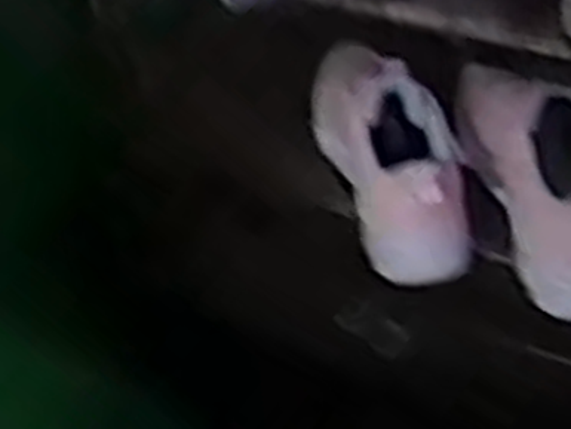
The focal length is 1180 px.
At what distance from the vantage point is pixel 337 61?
974mm

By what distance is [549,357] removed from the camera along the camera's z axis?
42.30 inches

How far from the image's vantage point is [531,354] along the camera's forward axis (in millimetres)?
1082

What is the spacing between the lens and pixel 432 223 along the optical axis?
2.816 ft

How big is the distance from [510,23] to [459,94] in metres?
0.191

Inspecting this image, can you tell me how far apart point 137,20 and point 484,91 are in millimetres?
311

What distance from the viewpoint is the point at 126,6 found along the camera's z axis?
102.3cm

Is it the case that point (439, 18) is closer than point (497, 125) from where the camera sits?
Yes

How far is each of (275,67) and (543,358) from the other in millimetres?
363

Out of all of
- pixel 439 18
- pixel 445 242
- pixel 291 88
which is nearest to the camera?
pixel 439 18

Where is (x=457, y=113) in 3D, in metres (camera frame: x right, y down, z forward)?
(0.137, -0.080, 0.938)

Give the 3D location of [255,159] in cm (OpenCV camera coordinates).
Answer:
(-2.6, -4.9, 105.3)

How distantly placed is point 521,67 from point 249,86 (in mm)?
305

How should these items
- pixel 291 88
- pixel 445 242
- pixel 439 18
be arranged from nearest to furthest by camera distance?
pixel 439 18, pixel 445 242, pixel 291 88

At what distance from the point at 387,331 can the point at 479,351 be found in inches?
3.52

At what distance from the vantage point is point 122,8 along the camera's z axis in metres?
1.028

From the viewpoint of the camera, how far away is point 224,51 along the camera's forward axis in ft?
3.312

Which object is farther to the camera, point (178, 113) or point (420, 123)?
point (178, 113)

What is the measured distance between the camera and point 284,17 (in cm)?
97.7

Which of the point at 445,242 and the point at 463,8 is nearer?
the point at 463,8

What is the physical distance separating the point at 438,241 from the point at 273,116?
22.4cm

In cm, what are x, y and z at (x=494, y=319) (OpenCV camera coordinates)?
(18.9, 9.5, 106.8)

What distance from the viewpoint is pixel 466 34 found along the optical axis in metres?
0.768
